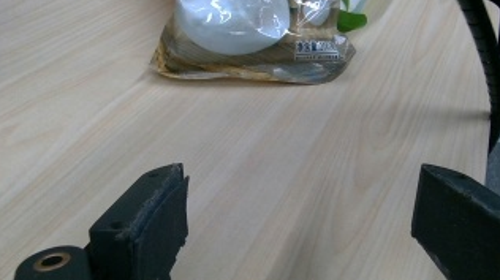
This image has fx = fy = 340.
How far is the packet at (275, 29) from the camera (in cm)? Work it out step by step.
Physical size ≈ 12.6 cm
Edges: (165, 29), (336, 29)
Size in the image = 336 - 165 = 171 px
Depth = focal length × physical size / size in the image = 340 × 12.6 / 171 = 25.1 cm
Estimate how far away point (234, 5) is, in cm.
23.5
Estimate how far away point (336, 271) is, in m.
0.17
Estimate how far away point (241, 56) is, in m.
0.24
